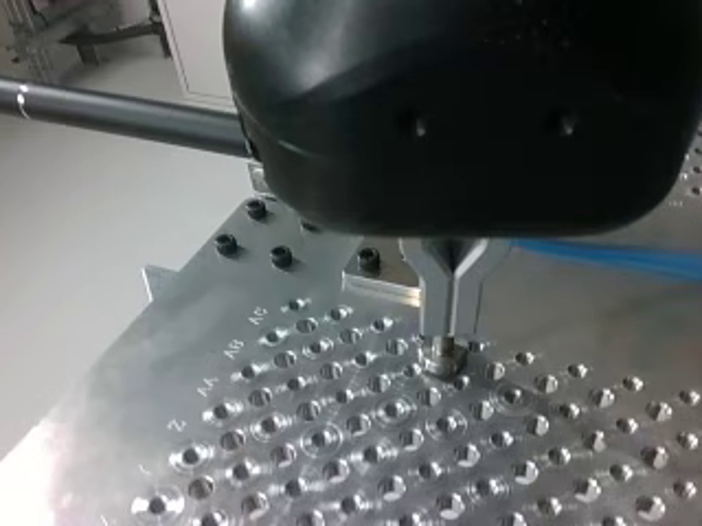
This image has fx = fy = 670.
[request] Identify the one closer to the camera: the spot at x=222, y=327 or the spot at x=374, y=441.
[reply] The spot at x=374, y=441.
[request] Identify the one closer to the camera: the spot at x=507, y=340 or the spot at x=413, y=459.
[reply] The spot at x=413, y=459.
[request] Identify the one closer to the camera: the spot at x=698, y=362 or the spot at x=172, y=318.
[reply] The spot at x=698, y=362.
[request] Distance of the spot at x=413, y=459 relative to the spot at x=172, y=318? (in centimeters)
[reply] 12.6 cm.
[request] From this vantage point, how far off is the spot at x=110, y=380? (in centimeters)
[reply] 26.8 cm.
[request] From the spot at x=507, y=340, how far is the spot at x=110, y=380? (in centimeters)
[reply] 15.8 cm.
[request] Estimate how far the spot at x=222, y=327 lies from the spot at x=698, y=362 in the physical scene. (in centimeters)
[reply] 19.1 cm.
